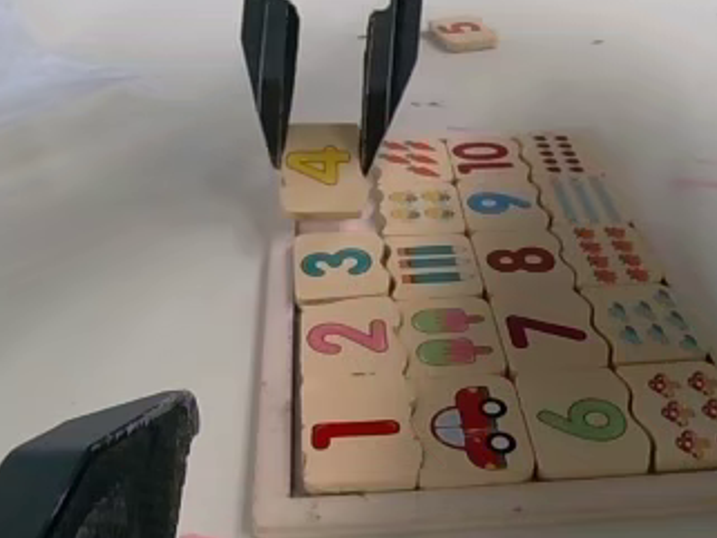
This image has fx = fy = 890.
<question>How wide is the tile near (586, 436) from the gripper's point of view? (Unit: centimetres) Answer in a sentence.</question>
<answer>The real width of the tile near (586, 436) is roughly 2.6 centimeters.</answer>
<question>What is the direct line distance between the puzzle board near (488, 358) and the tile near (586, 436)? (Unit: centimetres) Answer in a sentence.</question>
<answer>The direct distance between the puzzle board near (488, 358) and the tile near (586, 436) works out to 3.7 centimeters.</answer>
